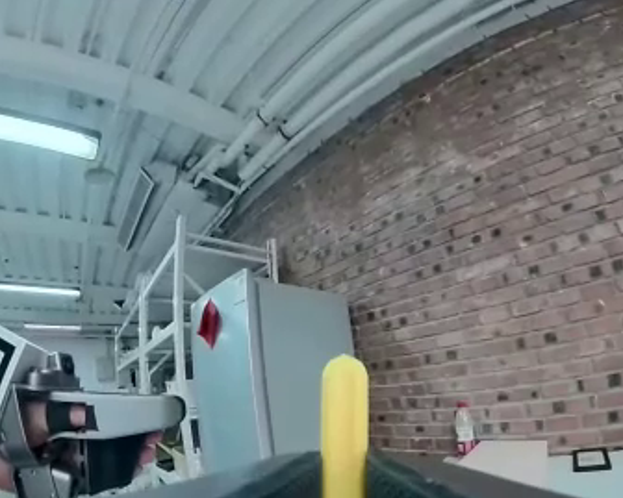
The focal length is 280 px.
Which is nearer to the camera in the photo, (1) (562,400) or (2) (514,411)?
(1) (562,400)

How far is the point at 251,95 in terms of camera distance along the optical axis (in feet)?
6.044

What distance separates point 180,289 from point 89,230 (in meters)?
2.288

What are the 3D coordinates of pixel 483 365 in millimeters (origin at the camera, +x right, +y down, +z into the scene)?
(613, 396, 826)

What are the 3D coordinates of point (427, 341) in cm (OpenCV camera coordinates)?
(46.1, 35.7, 100.9)

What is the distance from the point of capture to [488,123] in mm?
1045

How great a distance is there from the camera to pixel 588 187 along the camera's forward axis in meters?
0.710

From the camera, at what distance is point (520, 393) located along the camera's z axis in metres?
0.701

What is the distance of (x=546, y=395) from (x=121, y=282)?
505.2 cm

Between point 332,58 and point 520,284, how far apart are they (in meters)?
1.288

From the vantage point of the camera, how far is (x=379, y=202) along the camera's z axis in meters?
1.367

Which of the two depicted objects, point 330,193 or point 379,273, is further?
point 330,193

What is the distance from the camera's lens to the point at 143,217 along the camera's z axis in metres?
2.426

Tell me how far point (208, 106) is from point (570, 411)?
238.9cm

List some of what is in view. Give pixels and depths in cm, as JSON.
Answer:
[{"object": "slim yellow-handled screwdriver", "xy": [342, 450], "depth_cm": 8.8}]

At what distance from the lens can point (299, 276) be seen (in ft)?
5.516

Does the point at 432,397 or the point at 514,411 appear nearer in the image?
the point at 514,411

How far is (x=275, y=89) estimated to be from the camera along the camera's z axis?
180.3cm
